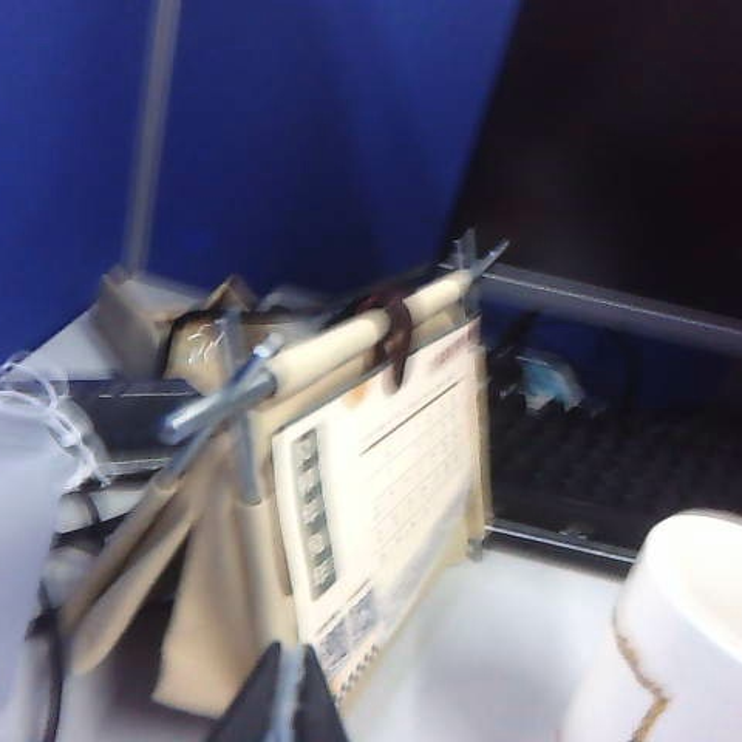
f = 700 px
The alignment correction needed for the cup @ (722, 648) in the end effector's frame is 0.112 m right and 0.087 m down.
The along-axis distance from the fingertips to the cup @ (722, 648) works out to 0.074 m.
